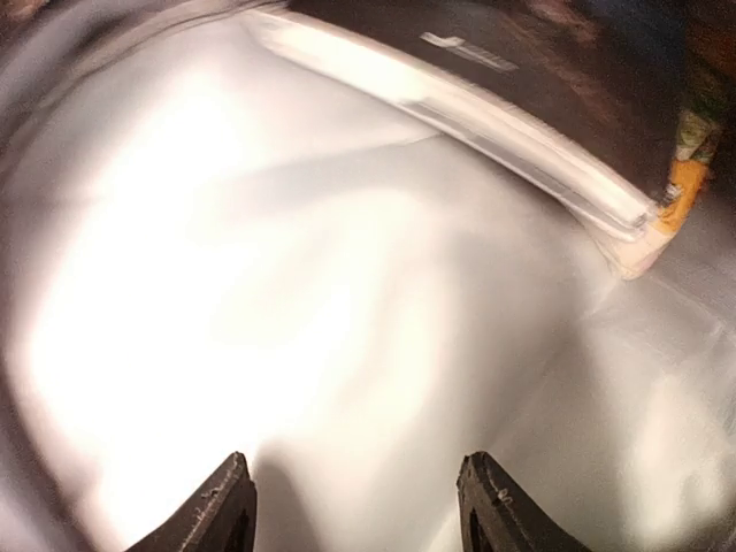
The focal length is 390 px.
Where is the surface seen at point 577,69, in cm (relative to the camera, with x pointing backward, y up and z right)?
(-12.9, 8.5, 9.0)

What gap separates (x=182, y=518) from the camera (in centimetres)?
6.2

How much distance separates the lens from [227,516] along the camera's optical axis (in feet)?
0.24

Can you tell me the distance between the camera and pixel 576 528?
0.303 ft

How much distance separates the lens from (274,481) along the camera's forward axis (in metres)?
0.10

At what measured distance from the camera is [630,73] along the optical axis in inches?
5.19

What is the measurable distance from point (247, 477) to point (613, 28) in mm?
241

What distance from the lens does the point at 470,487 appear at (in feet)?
0.29

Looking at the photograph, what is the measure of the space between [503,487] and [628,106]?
0.488ft

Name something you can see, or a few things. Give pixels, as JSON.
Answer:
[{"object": "dark-covered book", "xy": [519, 104]}]

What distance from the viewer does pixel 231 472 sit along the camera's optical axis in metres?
0.08

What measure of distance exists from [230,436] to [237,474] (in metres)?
0.02

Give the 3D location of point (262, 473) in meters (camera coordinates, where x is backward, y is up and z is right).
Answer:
(-0.100, -0.056, -0.027)

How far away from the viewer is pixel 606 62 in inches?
5.23
